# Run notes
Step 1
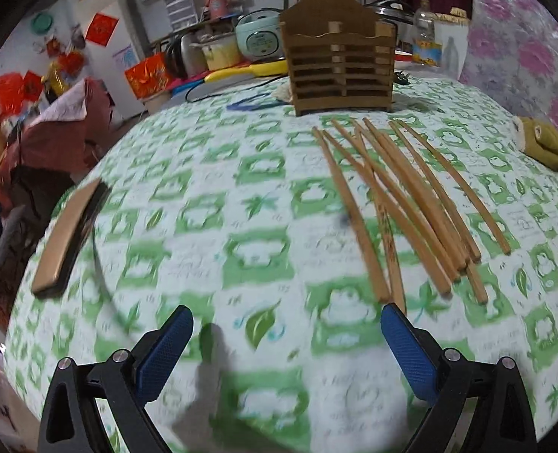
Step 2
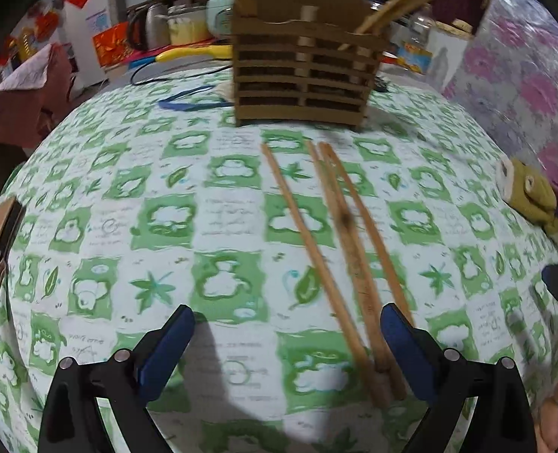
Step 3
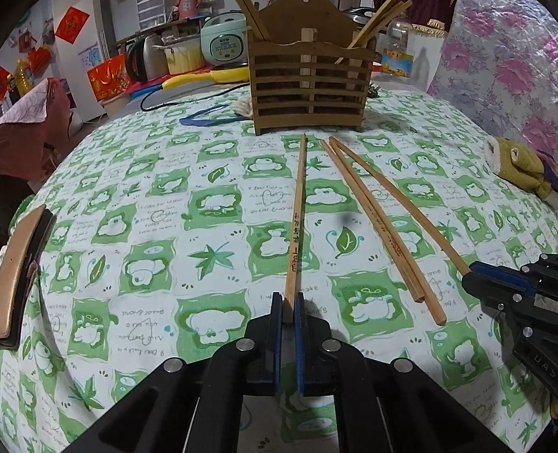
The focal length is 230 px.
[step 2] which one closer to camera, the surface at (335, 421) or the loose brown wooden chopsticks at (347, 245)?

surface at (335, 421)

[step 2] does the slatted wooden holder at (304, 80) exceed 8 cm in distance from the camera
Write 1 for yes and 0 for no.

1

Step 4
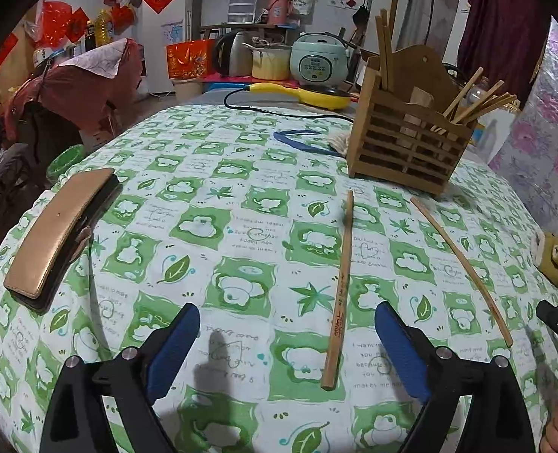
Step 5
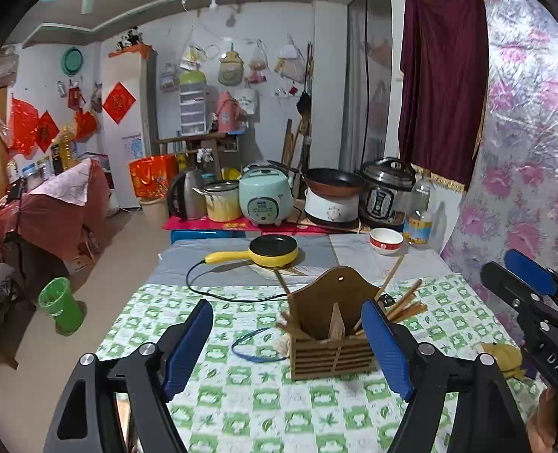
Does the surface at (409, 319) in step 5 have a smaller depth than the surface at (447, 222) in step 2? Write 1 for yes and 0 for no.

0

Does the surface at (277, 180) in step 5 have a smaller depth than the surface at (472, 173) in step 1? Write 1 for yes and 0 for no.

0

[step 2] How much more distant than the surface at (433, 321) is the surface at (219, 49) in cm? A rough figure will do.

31

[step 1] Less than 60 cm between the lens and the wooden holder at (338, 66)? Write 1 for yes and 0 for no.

1

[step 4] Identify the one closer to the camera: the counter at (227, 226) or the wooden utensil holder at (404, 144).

counter

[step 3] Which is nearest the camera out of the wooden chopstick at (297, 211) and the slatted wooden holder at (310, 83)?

wooden chopstick

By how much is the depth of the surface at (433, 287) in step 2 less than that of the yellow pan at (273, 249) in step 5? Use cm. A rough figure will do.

57

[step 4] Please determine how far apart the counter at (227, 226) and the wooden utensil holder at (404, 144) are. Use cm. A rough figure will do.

22

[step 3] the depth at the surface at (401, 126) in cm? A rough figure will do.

29

